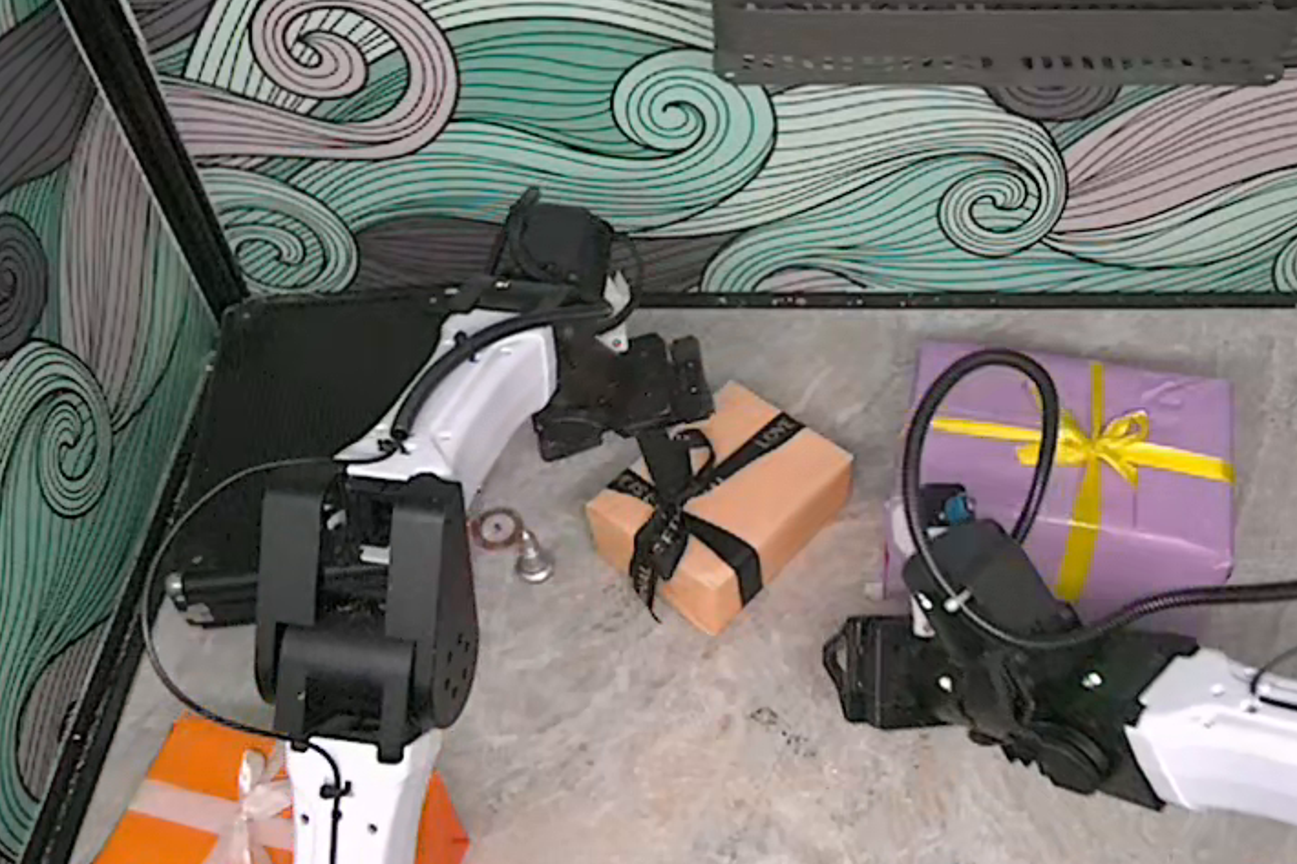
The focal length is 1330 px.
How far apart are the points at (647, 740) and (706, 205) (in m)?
0.49
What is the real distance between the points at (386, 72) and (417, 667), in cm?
63.2
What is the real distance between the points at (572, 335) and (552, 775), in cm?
32.7
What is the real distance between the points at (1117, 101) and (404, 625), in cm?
76.8
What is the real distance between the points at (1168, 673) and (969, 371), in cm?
19.2
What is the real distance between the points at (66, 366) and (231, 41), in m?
0.29
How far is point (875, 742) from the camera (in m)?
0.96
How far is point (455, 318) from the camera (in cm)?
78.9
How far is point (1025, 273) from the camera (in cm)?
125.9
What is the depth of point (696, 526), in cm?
98.9
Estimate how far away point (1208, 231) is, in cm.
123.2
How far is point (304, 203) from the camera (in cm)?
120.5
